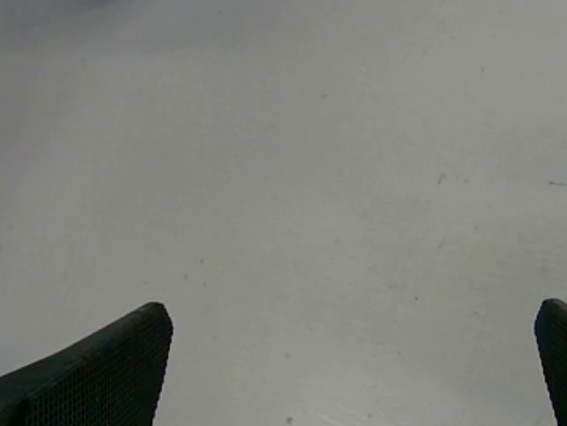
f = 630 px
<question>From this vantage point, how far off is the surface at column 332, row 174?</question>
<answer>about 0.376m</answer>
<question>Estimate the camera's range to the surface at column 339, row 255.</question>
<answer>about 0.359m</answer>
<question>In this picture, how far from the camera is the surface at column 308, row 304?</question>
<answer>about 0.362m</answer>
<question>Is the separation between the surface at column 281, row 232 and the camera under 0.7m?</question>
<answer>yes</answer>
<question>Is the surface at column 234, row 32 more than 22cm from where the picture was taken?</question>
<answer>yes</answer>
